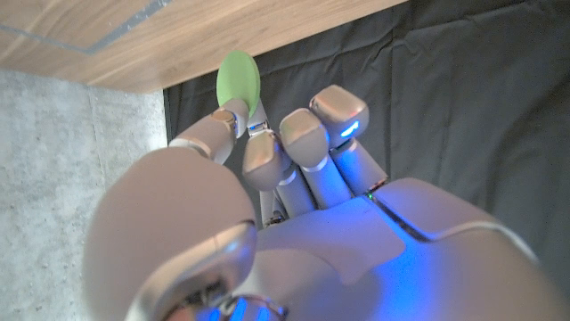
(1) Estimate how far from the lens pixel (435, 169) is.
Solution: 42.5 centimetres
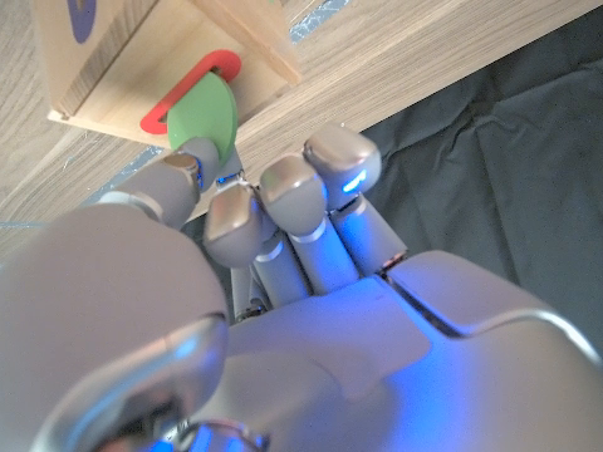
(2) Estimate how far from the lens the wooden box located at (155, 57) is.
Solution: 11.0 centimetres
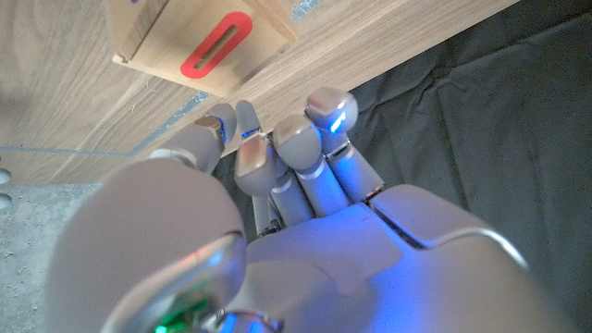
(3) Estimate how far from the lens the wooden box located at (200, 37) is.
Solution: 12.9 centimetres
